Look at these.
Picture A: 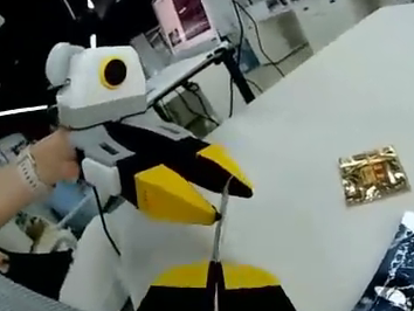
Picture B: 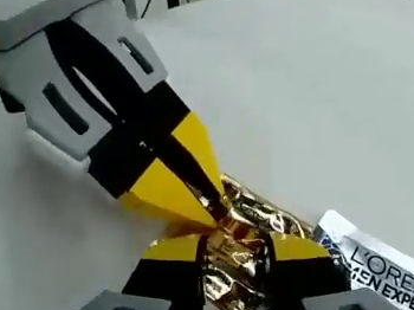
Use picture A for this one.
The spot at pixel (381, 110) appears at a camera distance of 26 cm.
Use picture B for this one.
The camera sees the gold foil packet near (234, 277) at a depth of 11 cm.
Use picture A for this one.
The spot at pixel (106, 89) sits 18 cm from the camera.
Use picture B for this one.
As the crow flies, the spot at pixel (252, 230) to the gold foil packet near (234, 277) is 3 cm.
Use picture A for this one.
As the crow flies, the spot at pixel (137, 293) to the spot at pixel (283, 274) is 16 cm.
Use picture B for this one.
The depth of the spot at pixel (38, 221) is 14 cm.
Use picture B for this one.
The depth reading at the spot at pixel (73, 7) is 9 cm.
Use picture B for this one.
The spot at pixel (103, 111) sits 10 cm from the camera.
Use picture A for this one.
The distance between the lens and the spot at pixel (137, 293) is 24 cm.
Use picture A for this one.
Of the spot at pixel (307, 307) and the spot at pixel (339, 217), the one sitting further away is the spot at pixel (339, 217).
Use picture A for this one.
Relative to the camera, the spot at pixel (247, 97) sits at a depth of 77 cm.
